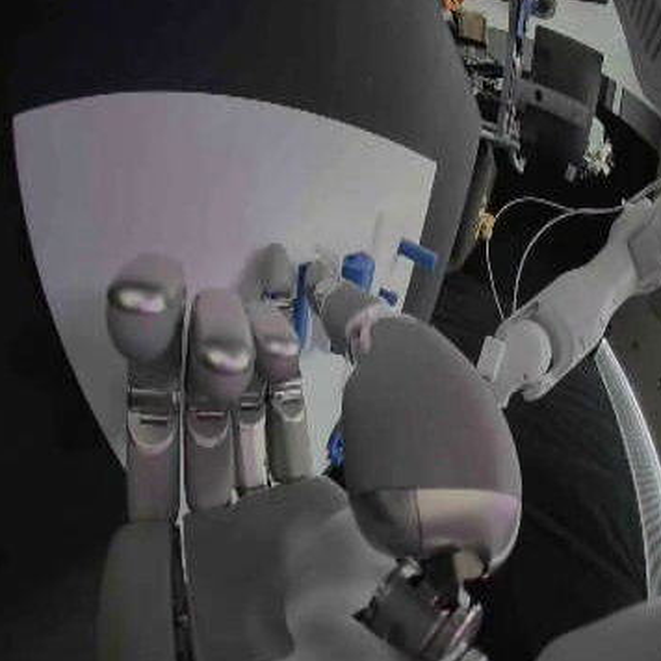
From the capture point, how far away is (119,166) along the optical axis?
0.060 m

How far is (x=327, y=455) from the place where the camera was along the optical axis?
14.24 inches

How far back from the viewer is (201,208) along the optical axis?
0.093 m

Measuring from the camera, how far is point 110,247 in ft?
0.221

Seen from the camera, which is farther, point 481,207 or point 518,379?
point 481,207

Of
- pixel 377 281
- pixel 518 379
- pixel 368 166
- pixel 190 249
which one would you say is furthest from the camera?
pixel 518 379

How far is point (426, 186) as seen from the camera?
0.297 meters

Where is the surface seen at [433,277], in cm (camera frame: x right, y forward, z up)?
(23.7, 54.5, 9.7)

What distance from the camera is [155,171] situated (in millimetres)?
71

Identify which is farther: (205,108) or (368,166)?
(368,166)

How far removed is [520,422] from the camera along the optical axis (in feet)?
3.839

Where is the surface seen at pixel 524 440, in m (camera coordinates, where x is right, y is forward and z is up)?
(1.060, 1.080, -0.468)

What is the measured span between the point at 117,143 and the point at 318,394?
0.233 meters

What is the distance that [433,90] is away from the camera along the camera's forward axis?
0.746ft

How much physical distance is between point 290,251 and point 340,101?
0.086m

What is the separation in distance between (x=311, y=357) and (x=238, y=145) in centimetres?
14.9

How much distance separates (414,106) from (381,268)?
142 millimetres

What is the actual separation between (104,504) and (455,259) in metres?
1.544

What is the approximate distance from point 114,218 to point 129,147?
2.1cm

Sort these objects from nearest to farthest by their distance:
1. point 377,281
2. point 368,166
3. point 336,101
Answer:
point 336,101, point 368,166, point 377,281

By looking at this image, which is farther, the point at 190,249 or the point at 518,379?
the point at 518,379

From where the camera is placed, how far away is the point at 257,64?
85mm

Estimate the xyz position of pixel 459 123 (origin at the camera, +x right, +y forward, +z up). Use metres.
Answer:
(0.225, 0.342, 0.281)
